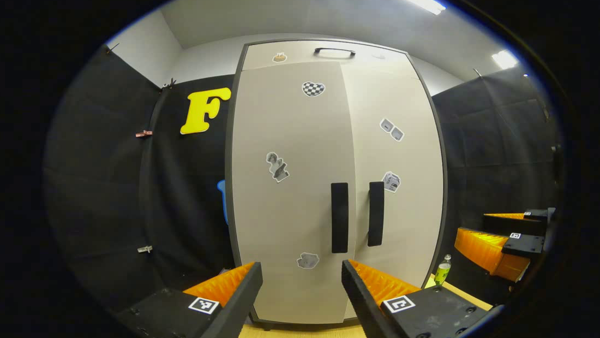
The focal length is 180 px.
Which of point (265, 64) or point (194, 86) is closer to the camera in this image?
point (265, 64)

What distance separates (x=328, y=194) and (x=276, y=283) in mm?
256

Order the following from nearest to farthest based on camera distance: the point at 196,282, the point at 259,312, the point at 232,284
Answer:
the point at 232,284
the point at 259,312
the point at 196,282

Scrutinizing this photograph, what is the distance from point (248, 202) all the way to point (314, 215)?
0.137 meters

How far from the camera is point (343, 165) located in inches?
13.15

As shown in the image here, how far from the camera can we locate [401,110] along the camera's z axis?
0.355 metres

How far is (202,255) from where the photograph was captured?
2.491 ft

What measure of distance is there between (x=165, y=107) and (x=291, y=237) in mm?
1103

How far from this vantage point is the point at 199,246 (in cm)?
76.2

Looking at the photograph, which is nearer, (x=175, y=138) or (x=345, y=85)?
(x=345, y=85)

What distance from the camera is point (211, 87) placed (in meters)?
0.870

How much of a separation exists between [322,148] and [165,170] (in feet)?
2.893

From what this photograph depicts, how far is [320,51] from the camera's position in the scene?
1.265 feet

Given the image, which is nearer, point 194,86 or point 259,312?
point 259,312

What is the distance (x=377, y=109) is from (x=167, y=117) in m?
1.068

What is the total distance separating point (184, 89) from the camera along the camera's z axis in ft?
2.701

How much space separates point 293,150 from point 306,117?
0.288 feet

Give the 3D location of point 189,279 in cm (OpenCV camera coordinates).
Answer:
(-68.1, 74.3, 69.0)

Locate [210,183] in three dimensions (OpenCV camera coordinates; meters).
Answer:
(-0.470, 0.081, 0.831)

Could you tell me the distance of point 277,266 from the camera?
0.316 m

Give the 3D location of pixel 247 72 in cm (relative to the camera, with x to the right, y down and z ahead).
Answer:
(-13.8, -29.4, 38.3)

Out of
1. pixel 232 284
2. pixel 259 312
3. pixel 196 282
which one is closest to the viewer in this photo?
pixel 232 284

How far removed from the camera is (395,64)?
0.379m
